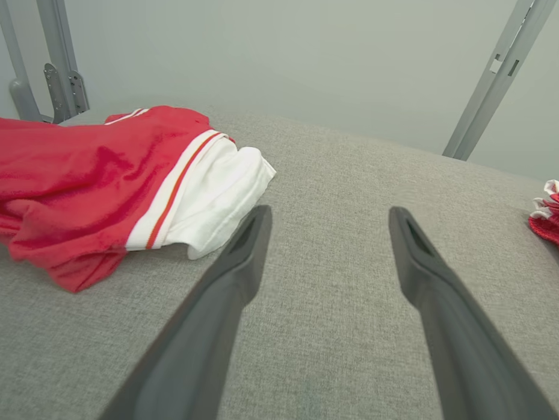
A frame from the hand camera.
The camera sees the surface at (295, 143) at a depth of 37 cm.
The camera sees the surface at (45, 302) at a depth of 18 cm.
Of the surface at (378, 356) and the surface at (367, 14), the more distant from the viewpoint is the surface at (367, 14).
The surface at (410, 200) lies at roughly 30 cm from the camera.
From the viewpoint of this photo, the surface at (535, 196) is 35 cm away.
